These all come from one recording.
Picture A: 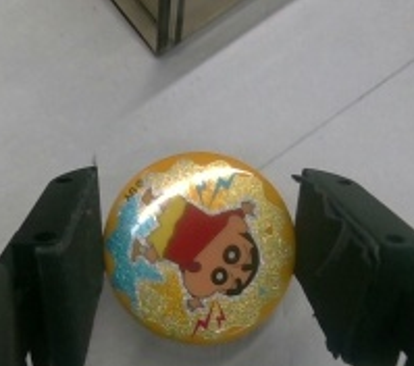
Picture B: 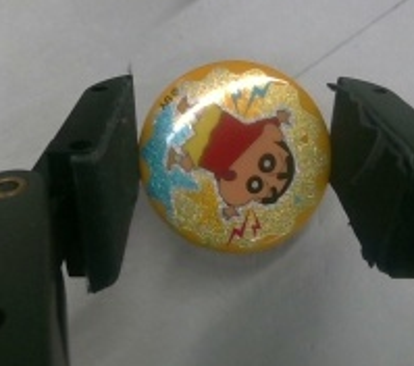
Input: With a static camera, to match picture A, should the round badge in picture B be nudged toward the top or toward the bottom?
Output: toward the bottom
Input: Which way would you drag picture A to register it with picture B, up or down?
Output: up
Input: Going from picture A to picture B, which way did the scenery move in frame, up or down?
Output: up
